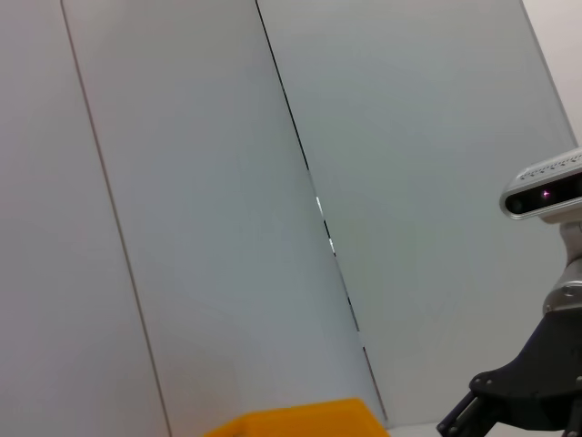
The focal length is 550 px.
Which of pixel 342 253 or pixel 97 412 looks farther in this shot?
pixel 342 253

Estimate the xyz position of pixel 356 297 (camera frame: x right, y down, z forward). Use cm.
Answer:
(12.2, 12.9, 93.7)

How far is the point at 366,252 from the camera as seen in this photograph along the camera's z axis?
3.019 ft

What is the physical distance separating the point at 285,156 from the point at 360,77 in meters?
0.177

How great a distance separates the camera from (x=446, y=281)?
838mm

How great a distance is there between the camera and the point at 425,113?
0.846 m

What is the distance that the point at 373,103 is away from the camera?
89.7 cm

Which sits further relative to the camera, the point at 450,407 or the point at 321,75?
the point at 321,75

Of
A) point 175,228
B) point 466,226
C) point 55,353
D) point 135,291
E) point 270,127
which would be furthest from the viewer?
point 270,127

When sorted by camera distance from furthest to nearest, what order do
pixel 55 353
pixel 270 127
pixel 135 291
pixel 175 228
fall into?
pixel 270 127
pixel 175 228
pixel 135 291
pixel 55 353

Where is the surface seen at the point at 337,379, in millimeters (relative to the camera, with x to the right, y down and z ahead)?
(83, 247, 866)

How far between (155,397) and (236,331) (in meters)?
0.151

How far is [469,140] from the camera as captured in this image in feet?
2.649

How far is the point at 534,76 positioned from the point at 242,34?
18.55 inches

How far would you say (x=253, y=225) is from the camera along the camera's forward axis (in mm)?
829

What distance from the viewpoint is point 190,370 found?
67.0cm

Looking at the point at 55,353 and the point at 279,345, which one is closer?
the point at 55,353

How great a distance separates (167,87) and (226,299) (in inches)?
12.22

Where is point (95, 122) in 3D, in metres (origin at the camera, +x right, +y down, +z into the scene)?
(-0.231, -0.120, 0.679)

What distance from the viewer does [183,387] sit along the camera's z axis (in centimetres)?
65.5

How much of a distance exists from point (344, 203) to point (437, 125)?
0.660 feet

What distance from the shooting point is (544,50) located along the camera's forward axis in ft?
2.581

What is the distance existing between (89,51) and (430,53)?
1.587ft
